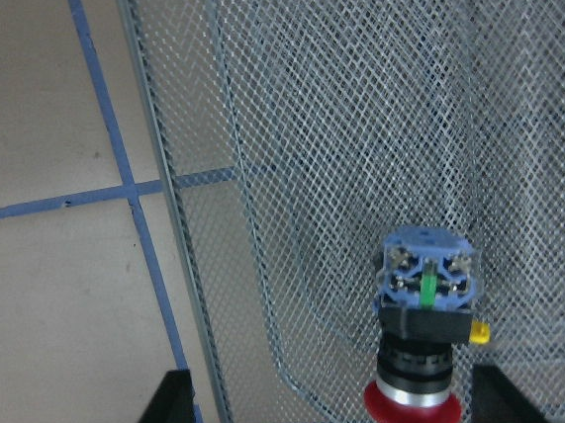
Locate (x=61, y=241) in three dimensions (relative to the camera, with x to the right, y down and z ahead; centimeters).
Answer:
(-18.6, 2.5, 39.3)

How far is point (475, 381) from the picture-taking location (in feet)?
0.455

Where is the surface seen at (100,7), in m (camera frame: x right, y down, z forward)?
(-0.130, -0.146, 0.332)

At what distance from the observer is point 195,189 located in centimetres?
36.1

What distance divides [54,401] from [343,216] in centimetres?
34.0

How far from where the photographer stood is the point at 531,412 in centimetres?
11.2

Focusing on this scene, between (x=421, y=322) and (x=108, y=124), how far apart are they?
269mm

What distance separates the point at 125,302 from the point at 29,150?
14.7 centimetres

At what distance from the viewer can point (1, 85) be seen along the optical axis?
0.360 meters

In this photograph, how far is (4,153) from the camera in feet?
1.236

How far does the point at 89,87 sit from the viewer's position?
35.1cm

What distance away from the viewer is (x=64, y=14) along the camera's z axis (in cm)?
33.8

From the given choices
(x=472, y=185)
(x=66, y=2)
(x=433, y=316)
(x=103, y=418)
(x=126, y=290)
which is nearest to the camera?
(x=433, y=316)

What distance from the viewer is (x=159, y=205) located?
370 mm

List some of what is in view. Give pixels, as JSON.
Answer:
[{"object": "button", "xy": [422, 351]}, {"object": "wire shelf", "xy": [323, 124]}]

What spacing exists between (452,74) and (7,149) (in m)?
0.341

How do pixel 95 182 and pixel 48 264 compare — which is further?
pixel 48 264

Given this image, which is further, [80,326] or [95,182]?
[80,326]
